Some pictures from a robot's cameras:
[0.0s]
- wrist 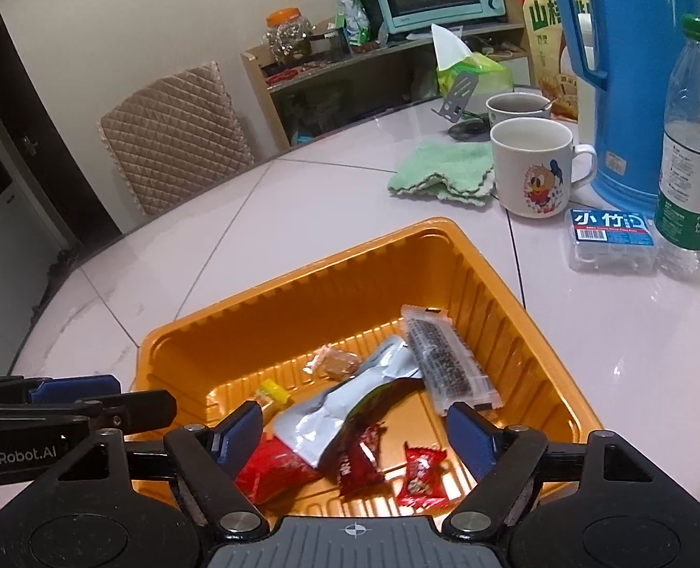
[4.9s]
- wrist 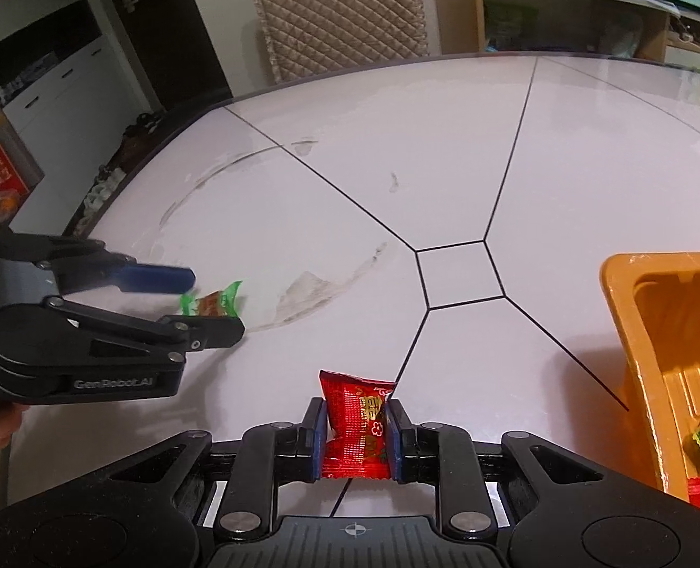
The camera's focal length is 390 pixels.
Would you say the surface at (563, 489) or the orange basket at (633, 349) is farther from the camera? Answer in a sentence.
The orange basket at (633, 349) is further.
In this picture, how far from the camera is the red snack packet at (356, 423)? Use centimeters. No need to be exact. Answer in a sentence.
It's about 13 centimeters away.
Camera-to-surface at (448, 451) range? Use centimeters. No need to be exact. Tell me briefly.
Estimated at 8 centimeters.
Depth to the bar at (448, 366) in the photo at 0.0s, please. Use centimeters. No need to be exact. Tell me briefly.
Approximately 24 centimeters.
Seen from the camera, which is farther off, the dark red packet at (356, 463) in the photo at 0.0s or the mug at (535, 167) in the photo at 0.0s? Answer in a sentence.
The farther one is the mug.
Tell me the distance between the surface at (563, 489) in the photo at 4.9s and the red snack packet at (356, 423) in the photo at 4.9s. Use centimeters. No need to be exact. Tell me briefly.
9 centimeters or so.
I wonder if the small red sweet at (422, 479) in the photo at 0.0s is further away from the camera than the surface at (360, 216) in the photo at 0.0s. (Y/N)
N
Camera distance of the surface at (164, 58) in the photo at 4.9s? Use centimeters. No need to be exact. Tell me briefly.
236 centimeters.
